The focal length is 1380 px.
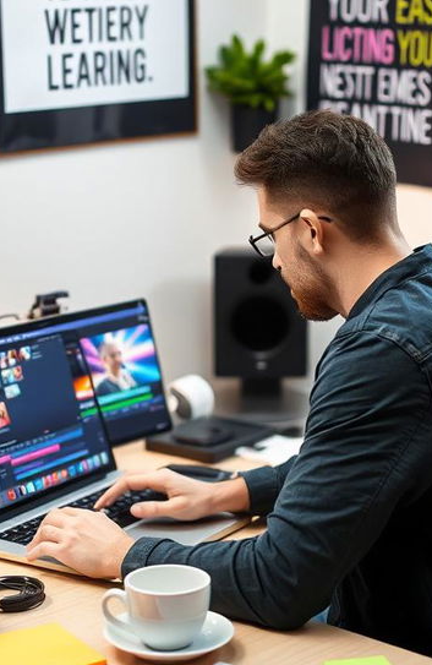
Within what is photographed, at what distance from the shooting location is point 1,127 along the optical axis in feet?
9.98

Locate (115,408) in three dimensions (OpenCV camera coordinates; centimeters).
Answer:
(-21, 16, 283)

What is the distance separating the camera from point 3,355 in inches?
95.9

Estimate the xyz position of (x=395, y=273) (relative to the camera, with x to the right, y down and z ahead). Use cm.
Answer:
(26, -9, 203)

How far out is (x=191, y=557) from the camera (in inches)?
76.9

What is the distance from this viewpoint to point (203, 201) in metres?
3.59

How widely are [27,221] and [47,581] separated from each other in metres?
1.23

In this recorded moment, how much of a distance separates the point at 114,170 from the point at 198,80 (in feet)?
1.20

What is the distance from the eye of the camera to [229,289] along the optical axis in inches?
137

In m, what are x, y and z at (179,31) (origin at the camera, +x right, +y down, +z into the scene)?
(-0.09, -0.74, 3.41)

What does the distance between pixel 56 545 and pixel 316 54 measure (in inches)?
74.1

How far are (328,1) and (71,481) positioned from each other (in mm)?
1592

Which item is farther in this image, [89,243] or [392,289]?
[89,243]

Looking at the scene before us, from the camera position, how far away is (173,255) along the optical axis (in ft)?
11.6

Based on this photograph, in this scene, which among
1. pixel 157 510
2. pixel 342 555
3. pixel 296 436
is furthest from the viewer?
pixel 296 436

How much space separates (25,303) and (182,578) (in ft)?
4.69

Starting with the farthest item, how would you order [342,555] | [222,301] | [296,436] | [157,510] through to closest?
[222,301]
[296,436]
[157,510]
[342,555]

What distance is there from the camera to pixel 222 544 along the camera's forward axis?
6.41 ft

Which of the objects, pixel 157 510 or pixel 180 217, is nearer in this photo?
pixel 157 510

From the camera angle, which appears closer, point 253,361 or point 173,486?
point 173,486

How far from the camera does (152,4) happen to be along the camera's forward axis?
10.9 feet

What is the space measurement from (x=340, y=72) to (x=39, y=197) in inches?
34.5

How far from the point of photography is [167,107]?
11.2 feet
